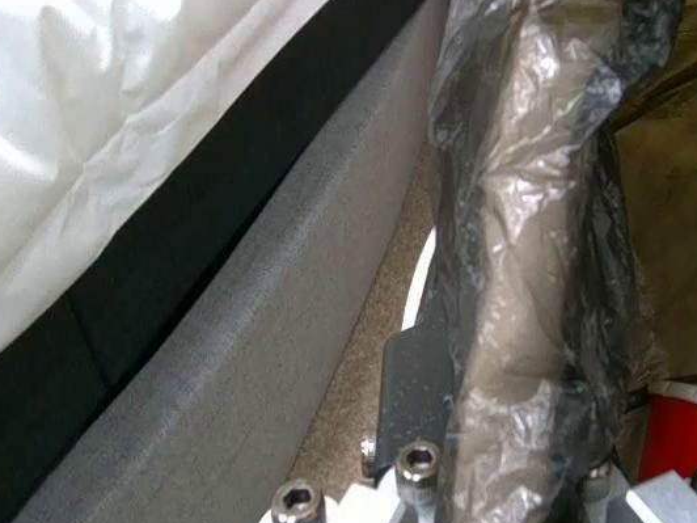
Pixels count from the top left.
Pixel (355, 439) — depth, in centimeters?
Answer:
64.9 cm
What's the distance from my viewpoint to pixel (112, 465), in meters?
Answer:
0.449 m
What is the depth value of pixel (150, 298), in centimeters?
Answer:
48.6 cm
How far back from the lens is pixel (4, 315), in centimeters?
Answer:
32.7 cm
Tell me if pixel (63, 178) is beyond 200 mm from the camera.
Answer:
Yes
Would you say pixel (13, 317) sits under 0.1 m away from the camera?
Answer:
No
